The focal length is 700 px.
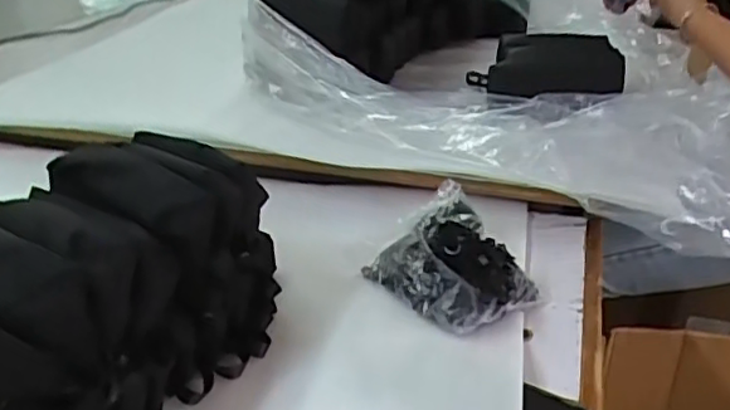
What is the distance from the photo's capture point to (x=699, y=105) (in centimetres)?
83.7

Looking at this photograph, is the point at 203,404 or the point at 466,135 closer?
the point at 203,404

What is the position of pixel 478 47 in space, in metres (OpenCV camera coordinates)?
(0.218, -0.302, 1.340)

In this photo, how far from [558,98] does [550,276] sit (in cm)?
26.4

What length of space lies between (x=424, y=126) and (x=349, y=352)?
359 mm

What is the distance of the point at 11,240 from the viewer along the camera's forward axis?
495mm

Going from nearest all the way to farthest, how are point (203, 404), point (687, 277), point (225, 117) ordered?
1. point (203, 404)
2. point (687, 277)
3. point (225, 117)

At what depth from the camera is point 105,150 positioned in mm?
621

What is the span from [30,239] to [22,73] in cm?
145.7

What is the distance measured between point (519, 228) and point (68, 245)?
1.811ft

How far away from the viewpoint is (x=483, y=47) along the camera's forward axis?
1.346 metres

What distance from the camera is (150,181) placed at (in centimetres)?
59.4

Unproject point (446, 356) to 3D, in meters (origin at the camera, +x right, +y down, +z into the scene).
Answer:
(0.073, 0.135, 0.626)

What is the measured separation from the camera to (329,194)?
90.9cm

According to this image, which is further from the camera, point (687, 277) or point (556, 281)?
point (687, 277)

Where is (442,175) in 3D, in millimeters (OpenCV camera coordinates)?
(96, -37, 869)

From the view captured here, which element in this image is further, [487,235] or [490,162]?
[490,162]

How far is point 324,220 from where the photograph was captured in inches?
32.85

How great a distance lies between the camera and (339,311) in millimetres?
686

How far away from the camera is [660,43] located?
1384mm

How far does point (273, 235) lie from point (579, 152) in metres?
0.391

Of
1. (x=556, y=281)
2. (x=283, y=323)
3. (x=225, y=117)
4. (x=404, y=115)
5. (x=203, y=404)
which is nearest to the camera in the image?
(x=203, y=404)

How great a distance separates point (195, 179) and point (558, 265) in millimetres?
410
